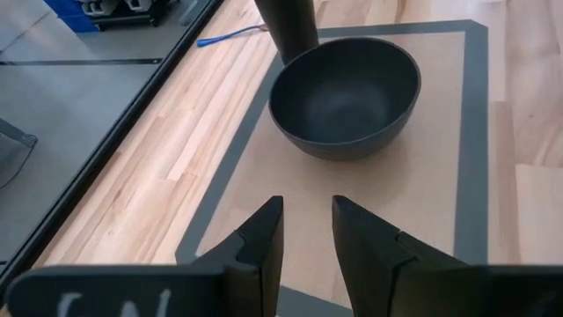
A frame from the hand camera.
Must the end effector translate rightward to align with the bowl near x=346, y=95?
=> Yep.
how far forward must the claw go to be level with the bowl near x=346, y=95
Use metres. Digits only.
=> 0.259
